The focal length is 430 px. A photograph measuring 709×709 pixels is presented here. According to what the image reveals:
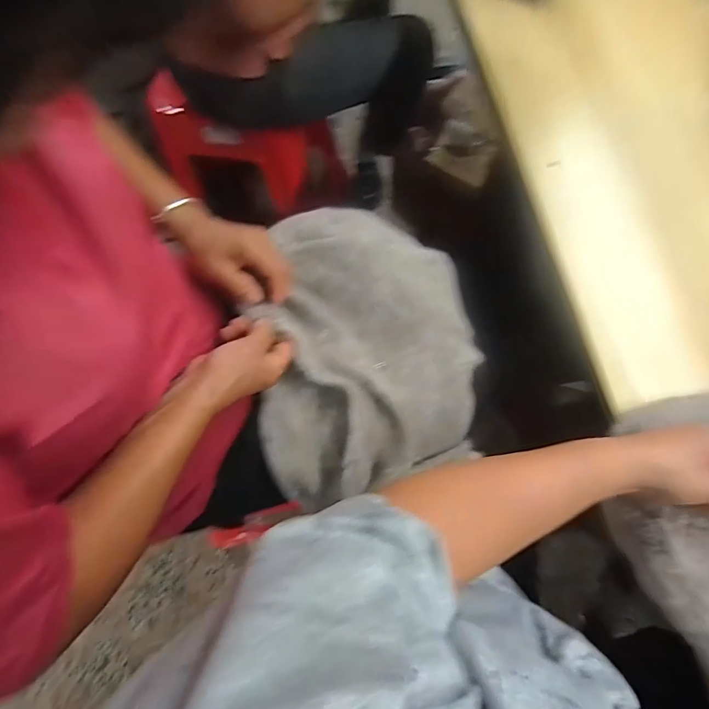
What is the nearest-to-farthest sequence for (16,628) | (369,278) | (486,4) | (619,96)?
(16,628) → (369,278) → (619,96) → (486,4)

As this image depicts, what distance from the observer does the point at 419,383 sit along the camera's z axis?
1.671 ft

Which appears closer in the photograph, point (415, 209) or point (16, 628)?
point (16, 628)

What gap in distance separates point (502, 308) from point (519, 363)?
0.13 meters

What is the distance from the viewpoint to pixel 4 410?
0.752 feet

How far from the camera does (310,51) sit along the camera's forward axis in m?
0.73

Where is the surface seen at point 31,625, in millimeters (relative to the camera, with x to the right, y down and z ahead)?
(-190, 159, 250)

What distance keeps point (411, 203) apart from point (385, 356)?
0.75 metres

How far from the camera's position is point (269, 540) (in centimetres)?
22.2

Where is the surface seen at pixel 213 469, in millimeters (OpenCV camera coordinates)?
(-160, 130, 481)

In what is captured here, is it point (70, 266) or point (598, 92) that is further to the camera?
point (598, 92)

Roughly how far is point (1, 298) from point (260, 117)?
0.74m

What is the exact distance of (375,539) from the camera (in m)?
0.24

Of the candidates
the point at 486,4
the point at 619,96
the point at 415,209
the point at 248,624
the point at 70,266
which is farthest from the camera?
the point at 415,209

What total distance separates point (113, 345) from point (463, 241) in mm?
862

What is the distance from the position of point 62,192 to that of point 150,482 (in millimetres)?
229

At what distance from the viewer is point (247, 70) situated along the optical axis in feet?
2.32

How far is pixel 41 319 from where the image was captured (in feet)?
0.87

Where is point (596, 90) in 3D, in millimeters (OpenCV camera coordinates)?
(327, -357, 574)

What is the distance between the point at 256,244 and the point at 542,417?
77.1 cm

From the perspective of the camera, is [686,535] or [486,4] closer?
[686,535]

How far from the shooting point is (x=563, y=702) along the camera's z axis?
8.01 inches

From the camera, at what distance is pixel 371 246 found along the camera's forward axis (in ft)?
1.65
